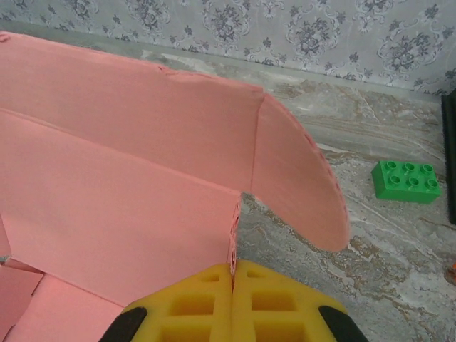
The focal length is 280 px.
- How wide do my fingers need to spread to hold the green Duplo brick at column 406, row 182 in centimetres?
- 3.6 cm or so.
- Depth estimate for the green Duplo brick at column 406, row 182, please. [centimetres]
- 24.7 cm or so.
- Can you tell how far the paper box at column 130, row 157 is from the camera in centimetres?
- Close to 11.0 cm.
